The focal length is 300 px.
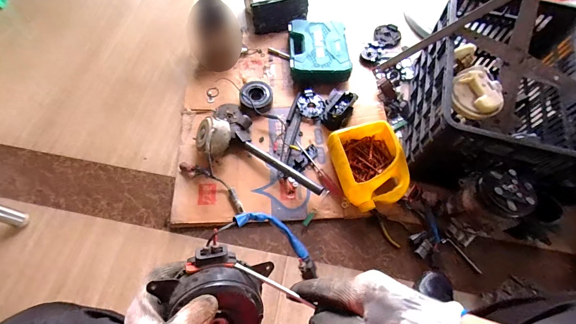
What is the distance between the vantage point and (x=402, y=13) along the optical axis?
3.916 ft

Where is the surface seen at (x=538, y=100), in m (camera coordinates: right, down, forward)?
(0.722, -0.178, 0.865)

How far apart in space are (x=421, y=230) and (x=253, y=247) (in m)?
0.453

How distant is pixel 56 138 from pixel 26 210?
238 millimetres

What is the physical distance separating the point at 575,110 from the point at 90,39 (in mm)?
1563

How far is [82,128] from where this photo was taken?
94.6 centimetres

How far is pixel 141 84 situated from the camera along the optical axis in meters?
1.022

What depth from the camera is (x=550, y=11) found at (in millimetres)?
814

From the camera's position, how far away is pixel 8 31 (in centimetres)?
121.2

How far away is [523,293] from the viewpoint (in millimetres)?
608

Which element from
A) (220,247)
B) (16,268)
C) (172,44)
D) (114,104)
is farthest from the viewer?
(172,44)

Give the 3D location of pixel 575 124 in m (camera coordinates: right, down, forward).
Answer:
(0.714, -0.092, 0.743)

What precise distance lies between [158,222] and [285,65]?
2.111 ft

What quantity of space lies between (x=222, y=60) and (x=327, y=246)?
58.1 centimetres

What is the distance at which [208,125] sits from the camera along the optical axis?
32.18 inches

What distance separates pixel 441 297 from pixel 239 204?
1.755 feet

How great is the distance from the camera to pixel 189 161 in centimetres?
87.5

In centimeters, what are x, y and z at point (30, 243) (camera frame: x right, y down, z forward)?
(-66.8, 21.0, 77.7)

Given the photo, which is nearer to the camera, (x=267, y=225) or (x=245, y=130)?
(x=267, y=225)

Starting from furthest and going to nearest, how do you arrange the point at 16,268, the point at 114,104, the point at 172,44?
1. the point at 172,44
2. the point at 114,104
3. the point at 16,268

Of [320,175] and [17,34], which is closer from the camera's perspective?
[320,175]

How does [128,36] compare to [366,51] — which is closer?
[366,51]

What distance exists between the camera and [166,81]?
102.6cm
